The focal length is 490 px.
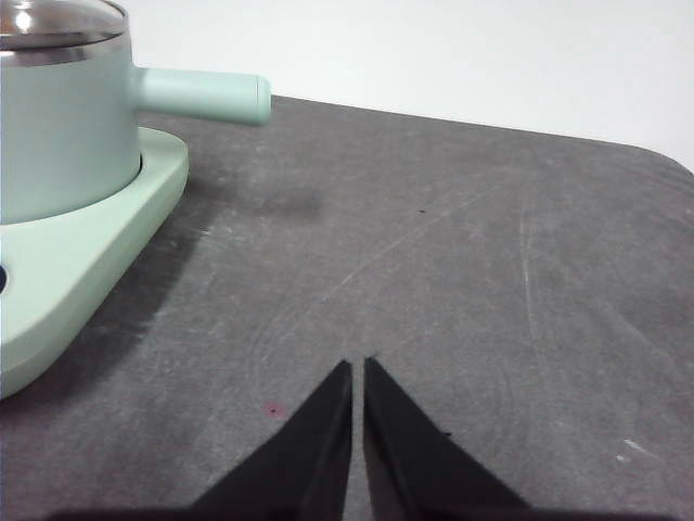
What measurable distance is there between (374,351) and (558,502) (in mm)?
122

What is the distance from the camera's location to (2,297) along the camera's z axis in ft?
0.703

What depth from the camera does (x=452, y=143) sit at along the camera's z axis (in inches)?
24.35

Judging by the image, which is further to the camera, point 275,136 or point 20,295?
point 275,136

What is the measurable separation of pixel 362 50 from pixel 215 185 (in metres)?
0.336

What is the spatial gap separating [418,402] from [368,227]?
0.184 metres

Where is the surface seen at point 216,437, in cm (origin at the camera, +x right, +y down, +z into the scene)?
(-6.7, 8.6, 23.5)

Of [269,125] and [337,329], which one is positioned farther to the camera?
[269,125]

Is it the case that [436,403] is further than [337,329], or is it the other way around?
[337,329]

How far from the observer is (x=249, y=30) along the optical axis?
65.7cm

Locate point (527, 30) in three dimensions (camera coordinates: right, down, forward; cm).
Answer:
(22.4, -29.7, 64.1)

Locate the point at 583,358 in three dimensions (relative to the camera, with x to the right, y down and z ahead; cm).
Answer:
(14.7, 6.5, 31.7)

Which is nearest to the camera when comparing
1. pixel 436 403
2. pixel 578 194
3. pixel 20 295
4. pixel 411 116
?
pixel 20 295

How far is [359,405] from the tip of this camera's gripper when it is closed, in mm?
147

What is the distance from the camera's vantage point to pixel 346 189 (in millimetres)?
473

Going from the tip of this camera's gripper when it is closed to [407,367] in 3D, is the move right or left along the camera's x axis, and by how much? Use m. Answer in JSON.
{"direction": "right", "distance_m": 0.030}

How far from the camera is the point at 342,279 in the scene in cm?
35.2

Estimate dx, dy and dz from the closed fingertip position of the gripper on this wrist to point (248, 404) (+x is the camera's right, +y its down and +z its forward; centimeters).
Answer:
(-5.6, 4.6, 13.0)

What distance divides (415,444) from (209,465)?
0.568 feet

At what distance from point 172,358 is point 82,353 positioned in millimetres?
47

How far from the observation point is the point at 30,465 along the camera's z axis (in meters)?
0.211

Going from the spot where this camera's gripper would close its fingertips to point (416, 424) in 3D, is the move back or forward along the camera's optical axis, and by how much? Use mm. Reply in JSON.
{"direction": "back", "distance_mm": 36}

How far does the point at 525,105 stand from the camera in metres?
0.691

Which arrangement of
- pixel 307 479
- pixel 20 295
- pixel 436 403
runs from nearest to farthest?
1. pixel 307 479
2. pixel 20 295
3. pixel 436 403

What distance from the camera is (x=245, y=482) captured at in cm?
7.2

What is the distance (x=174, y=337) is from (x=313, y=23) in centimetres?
51.3

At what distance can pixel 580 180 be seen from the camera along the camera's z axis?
0.572 meters
